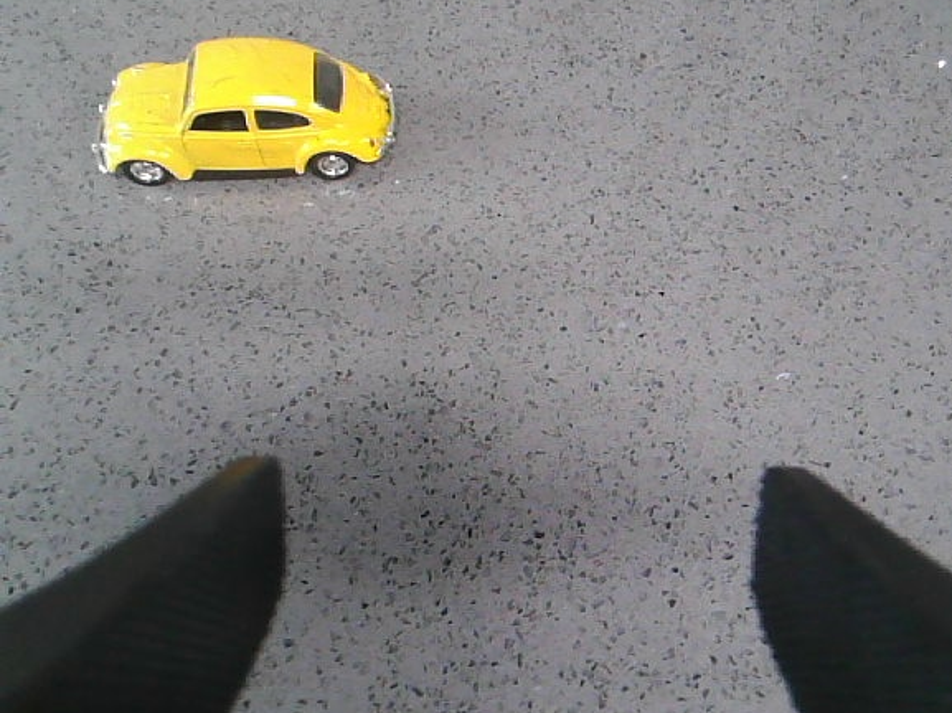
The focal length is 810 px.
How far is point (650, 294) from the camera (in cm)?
30.4
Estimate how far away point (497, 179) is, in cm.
32.6
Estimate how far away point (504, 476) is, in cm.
26.8
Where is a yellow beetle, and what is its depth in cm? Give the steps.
Position in the image: (245, 109)
Endpoints: (103, 114), (393, 104)
Apparent span = √((393 - 103)² + (114 - 104)²) = 290 px
True span ≈ 10.6 cm
Depth = focal length · true span / apparent span = 810 · 10.6 / 290 = 29.6 cm
